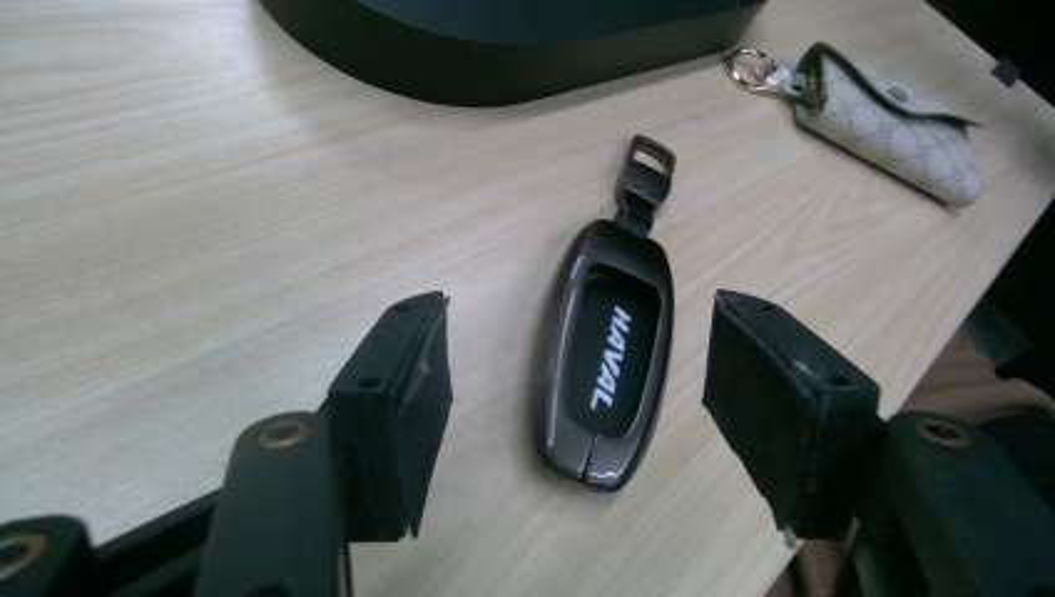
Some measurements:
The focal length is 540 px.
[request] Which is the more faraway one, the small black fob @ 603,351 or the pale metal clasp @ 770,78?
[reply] pale metal clasp
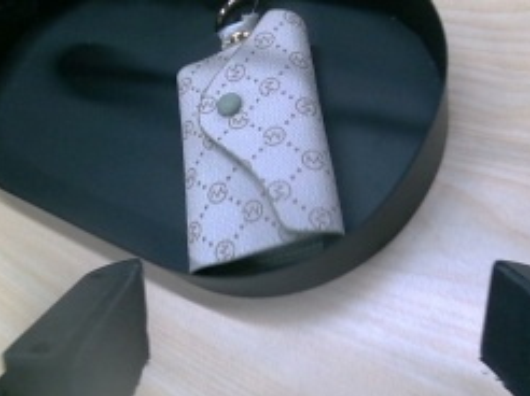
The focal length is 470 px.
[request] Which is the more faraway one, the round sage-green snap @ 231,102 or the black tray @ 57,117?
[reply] black tray
